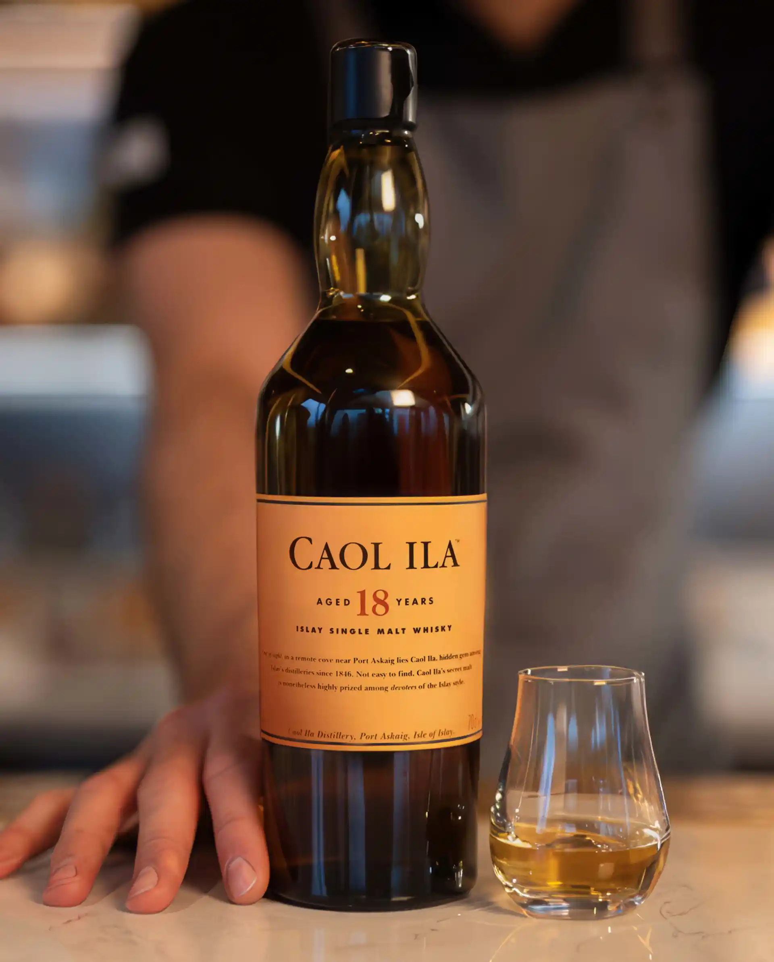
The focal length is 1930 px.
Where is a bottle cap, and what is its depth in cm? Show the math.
Location: (373, 86)
Opposite edges: (335, 46), (414, 127)
Size in pixels = √((414 - 335)² + (127 - 46)²) = 113 px
Real size ≈ 3.9 cm
Distance from the camera = focal length · real size / size in pixels = 1930 · 3.9 / 113 = 66.6 cm
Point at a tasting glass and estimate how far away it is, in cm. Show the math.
Location: (579, 796)
Opposite edges: (577, 917), (582, 665)
Size in pixels = √((582 - 577)² + (917 - 665)²) = 252 px
Real size ≈ 8.4 cm
Distance from the camera = focal length · real size / size in pixels = 1930 · 8.4 / 252 = 64.3 cm
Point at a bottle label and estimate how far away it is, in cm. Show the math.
Location: (371, 621)
Opposite edges: (371, 498), (371, 750)
Size in pixels = 750 - 498 = 252 px
Real size ≈ 8.4 cm
Distance from the camera = focal length · real size / size in pixels = 1930 · 8.4 / 252 = 64.3 cm
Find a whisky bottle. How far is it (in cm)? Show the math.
Location: (371, 539)
Opposite edges: (371, 47), (371, 909)
Size in pixels = 909 - 47 = 862 px
Real size ≈ 29.2 cm
Distance from the camera = focal length · real size / size in pixels = 1930 · 29.2 / 862 = 65.4 cm
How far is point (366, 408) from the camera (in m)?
0.65
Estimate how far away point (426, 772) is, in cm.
65.3
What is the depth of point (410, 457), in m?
0.65
